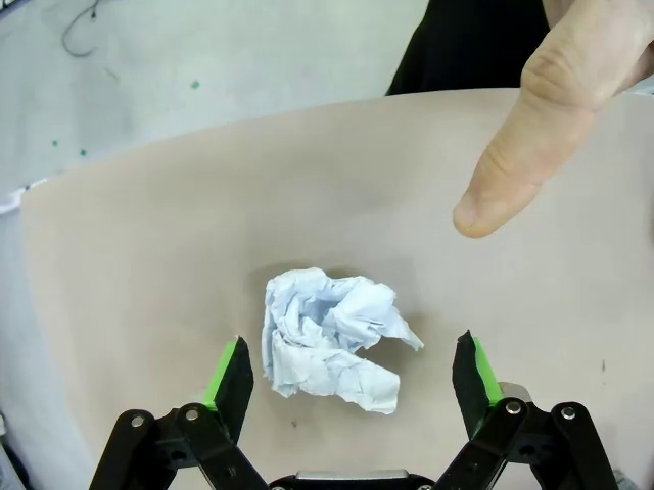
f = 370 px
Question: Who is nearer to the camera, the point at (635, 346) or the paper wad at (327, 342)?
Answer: paper wad at (327, 342)

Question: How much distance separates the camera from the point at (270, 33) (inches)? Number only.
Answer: 39.2

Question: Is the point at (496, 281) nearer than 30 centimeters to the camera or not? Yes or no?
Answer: Yes

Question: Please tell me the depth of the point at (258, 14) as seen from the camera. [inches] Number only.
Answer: 38.8

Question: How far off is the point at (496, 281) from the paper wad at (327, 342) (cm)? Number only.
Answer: 9.2

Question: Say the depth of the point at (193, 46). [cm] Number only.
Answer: 98.2

